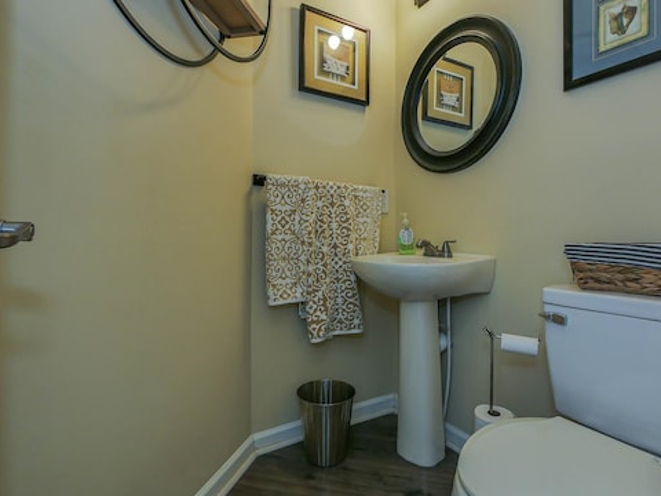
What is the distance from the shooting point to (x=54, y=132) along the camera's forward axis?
2.44 ft

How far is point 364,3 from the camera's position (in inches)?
70.6

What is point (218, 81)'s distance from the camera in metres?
1.29

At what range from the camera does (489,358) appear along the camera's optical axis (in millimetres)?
1433

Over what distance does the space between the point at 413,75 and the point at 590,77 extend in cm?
84

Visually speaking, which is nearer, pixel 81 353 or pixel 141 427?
pixel 81 353

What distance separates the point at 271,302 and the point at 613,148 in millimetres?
1276

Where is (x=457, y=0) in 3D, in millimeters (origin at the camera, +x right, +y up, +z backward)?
(557, 1076, -1557)

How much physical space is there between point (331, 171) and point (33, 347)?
51.0 inches

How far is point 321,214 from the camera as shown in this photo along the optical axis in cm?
158

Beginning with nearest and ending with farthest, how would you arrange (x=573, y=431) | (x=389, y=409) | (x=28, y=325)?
(x=28, y=325) → (x=573, y=431) → (x=389, y=409)

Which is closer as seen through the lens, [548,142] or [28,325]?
[28,325]

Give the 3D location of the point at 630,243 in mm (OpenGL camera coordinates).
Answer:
(856, 14, -1002)

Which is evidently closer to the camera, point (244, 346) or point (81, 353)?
point (81, 353)

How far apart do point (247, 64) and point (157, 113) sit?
62cm

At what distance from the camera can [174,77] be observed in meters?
1.07

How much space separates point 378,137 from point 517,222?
0.86 m

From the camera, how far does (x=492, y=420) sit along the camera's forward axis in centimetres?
115

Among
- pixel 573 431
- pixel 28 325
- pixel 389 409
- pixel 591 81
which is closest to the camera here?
pixel 28 325

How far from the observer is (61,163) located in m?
0.75

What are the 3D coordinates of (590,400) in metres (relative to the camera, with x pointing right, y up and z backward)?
(0.69, -0.40, -0.93)

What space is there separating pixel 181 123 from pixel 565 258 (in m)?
1.29

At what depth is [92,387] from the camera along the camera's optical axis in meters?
0.83
